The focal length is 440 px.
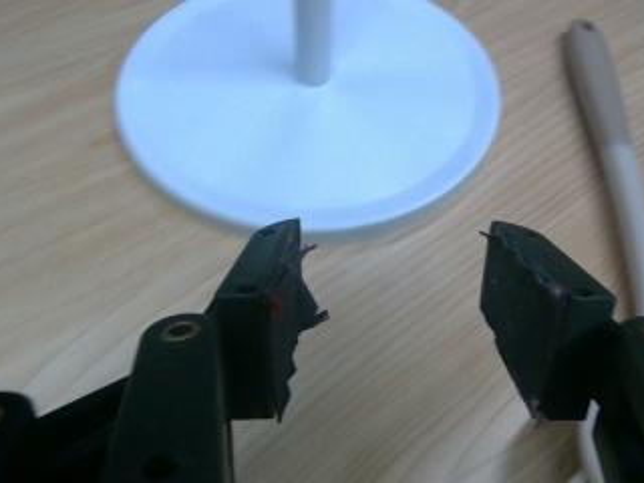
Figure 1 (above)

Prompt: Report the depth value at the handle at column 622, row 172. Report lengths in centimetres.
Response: 20.7

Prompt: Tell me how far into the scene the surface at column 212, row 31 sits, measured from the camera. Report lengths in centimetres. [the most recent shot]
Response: 27.2

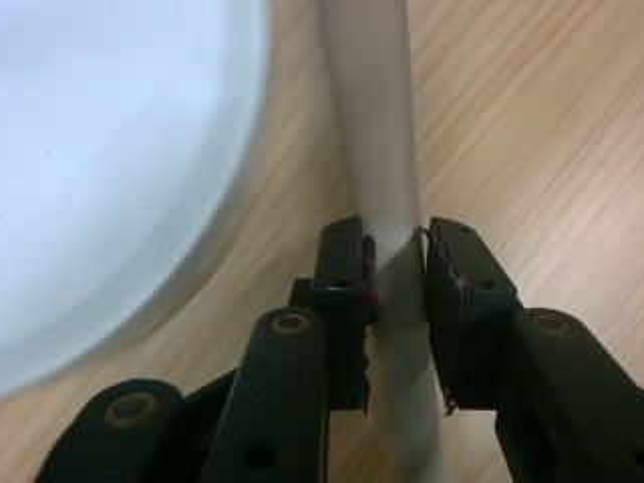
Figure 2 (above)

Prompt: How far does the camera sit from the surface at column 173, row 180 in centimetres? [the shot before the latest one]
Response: 21.3

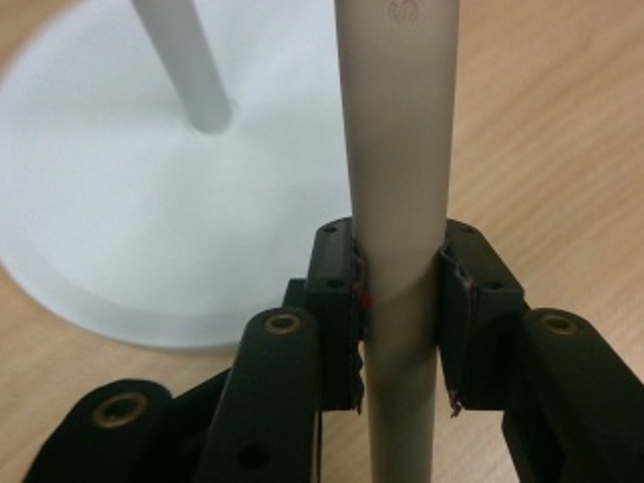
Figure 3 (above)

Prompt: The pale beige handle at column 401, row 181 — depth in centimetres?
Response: 7.7

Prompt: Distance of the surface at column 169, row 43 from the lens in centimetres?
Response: 15.9

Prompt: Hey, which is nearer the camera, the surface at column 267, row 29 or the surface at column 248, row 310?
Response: surface at column 248, row 310

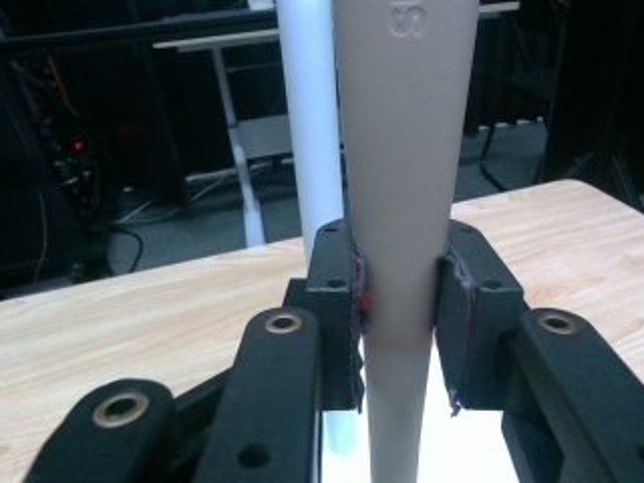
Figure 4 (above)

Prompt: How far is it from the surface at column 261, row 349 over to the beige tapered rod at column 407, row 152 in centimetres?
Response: 4.0

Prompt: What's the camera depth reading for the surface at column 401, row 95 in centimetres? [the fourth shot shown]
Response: 6.9

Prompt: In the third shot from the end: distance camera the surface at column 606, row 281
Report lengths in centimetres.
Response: 12.1

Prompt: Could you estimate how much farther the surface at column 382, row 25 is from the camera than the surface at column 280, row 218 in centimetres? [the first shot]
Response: 7.3

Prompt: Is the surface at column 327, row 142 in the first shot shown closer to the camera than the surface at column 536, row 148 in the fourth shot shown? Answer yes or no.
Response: yes

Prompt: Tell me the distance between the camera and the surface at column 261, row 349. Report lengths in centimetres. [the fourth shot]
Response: 6.8

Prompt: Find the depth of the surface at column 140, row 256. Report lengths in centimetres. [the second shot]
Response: 12.7

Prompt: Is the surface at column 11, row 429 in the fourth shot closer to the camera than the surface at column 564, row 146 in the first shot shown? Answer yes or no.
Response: no

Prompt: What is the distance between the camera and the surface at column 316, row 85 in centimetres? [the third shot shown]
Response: 21.0

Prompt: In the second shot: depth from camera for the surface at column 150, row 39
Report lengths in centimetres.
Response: 13.5

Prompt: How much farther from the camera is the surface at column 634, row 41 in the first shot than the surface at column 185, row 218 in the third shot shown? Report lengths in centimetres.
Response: 9.3

